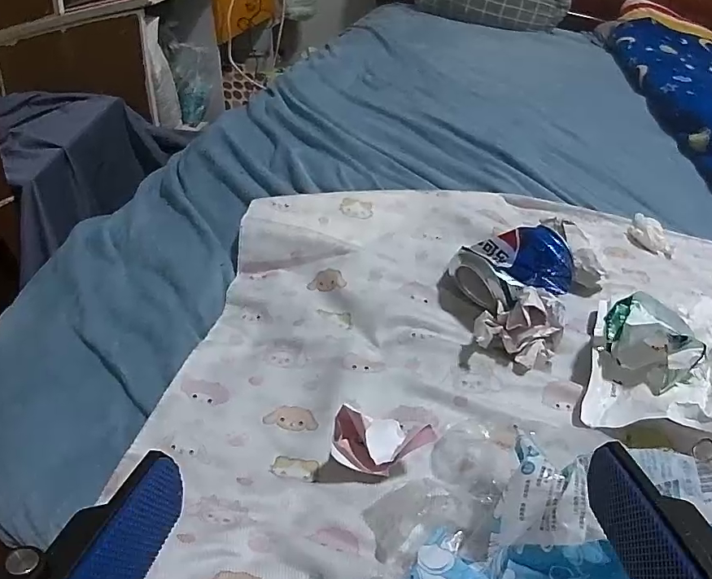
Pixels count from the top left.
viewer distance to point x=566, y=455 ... 28.5 centimetres
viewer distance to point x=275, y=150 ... 57.0 centimetres
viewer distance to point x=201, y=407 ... 31.8 centimetres
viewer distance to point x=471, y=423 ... 30.4 centimetres
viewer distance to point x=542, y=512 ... 20.0 centimetres
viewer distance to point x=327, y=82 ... 82.6 centimetres
